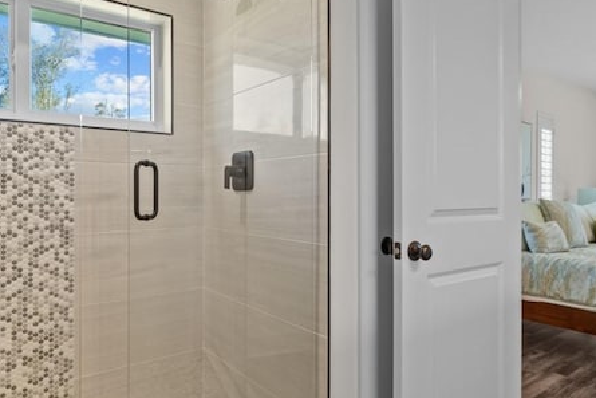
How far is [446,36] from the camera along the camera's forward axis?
5.01 feet

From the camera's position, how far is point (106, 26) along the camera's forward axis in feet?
6.05

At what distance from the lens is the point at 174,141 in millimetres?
1796

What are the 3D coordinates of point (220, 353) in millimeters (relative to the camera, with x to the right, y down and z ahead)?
(-339, 672, 1858)

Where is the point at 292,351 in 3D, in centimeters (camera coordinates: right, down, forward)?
(-2, 55, 155)

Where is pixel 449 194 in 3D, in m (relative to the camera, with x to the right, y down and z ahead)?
(0.54, -0.01, 1.53)

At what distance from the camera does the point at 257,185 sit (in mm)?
1703

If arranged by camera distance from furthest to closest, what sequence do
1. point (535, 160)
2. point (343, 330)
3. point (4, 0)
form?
point (535, 160) → point (4, 0) → point (343, 330)

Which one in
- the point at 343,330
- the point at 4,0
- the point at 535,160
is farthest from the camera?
the point at 535,160

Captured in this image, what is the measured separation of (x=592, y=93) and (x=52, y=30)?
263 inches

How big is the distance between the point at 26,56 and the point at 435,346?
198 centimetres

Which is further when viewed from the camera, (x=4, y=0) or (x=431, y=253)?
(x=4, y=0)

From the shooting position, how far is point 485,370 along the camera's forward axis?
1.67 meters

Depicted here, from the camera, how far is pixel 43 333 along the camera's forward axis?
1.76 m

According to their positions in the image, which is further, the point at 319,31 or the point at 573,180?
the point at 573,180

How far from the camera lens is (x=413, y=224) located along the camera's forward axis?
142 centimetres

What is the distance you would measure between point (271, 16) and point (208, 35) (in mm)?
340

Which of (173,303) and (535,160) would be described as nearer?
(173,303)

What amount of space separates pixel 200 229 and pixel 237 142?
0.43m

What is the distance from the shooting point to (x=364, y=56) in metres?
1.47

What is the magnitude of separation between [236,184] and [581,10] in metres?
3.39

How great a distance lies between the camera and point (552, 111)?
5239 millimetres

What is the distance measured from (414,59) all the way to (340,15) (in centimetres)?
28
